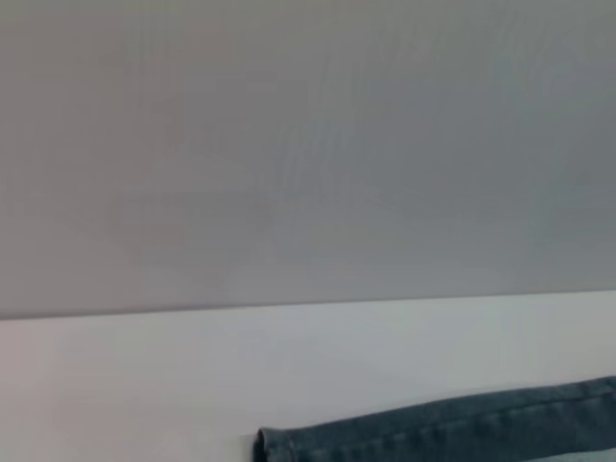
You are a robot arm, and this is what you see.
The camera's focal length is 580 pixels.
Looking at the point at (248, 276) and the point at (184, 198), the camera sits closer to the point at (184, 198).
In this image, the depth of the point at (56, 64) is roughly 30 cm.
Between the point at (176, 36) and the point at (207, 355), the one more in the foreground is the point at (176, 36).
